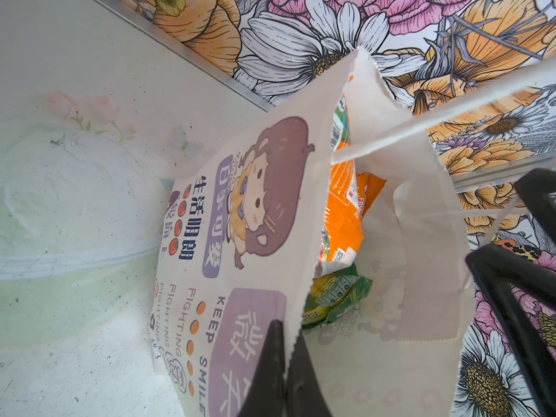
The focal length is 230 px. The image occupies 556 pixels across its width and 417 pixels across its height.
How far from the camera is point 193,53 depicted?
1.258 ft

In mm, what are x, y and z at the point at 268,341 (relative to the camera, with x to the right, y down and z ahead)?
(-3, 43, 82)

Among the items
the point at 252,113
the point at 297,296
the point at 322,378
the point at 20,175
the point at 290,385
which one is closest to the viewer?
the point at 290,385

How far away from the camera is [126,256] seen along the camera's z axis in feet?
0.866

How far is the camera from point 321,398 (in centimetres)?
6.1

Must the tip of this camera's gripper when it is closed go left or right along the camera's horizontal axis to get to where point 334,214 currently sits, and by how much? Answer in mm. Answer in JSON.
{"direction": "right", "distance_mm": 34}

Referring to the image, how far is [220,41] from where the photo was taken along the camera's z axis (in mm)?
370

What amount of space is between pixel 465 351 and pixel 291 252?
2.696 ft

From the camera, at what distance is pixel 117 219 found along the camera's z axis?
0.265 meters

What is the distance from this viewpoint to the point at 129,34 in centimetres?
31.0

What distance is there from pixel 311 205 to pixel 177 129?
0.967 feet

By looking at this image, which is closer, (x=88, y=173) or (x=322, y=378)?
(x=322, y=378)

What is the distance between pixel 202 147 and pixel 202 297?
9.53 inches

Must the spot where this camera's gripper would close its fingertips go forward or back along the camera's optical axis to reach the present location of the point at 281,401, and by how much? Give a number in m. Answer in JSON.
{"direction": "back", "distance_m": 0.033}

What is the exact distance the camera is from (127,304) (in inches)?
10.12

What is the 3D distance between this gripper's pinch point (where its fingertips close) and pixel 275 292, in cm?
1.6

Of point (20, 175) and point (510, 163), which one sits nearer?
point (20, 175)

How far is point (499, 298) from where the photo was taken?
0.107 metres

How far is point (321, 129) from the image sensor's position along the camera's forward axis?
107 millimetres

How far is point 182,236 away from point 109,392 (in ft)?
0.532

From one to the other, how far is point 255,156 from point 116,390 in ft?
0.854

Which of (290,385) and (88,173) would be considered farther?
(88,173)

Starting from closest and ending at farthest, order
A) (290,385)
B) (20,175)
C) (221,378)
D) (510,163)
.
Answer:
(290,385)
(221,378)
(20,175)
(510,163)

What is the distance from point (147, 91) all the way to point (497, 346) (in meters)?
0.920

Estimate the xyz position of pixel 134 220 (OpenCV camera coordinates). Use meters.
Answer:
(-0.165, 0.013, 0.275)

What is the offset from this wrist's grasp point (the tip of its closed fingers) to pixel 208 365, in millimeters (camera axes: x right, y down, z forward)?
(-40, 33, 38)

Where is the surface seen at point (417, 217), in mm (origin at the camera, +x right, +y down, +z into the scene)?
(131, 8, 216)
